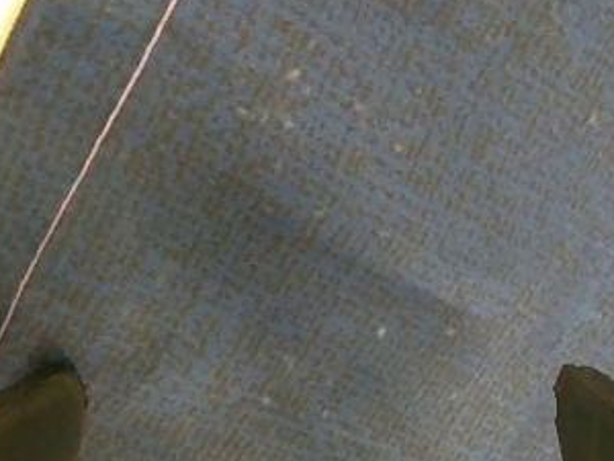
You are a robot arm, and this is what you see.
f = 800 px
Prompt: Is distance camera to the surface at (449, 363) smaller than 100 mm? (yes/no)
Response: No.

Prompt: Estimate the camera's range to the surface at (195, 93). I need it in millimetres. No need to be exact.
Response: ~145 mm.

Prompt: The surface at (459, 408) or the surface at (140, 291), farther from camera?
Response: The surface at (459, 408).

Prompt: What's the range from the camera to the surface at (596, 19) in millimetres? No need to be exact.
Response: ~160 mm.

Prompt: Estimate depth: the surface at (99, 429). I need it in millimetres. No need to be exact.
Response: ~160 mm.

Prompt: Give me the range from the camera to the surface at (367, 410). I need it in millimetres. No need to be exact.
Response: ~175 mm.

